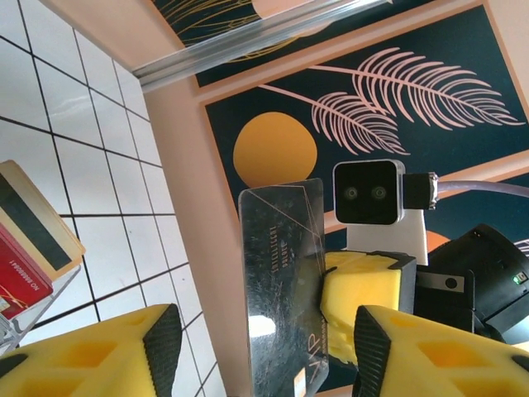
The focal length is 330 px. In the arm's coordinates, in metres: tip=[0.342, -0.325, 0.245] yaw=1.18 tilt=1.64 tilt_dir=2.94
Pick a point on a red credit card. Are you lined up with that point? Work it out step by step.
Red credit card: pixel (25, 285)
Where the gripper would land if lowered straight down: (251, 324)
Gap right in the picture ≈ -0.002 m
Gap up in the picture ≈ 0.115 m
Picture right, in the arm's axes = (cos(yaw), sin(yaw)) = (cos(1.18), sin(1.18)) = (0.381, 0.925)
Picture up, in the arm's axes = (-sin(yaw), cos(yaw)) = (-0.925, 0.381)
Move = gap right × picture right + gap up × picture up = -0.002 × (0.381, 0.925) + 0.115 × (-0.925, 0.381) = (-0.107, 0.042) m
New position = tip + move = (0.342, -0.325) + (-0.107, 0.042) = (0.235, -0.283) m
Length of the move = √((-0.107)² + 0.042²) = 0.115 m
Lined up (within 0.02 m)? 0.115 ≥ 0.02, so no
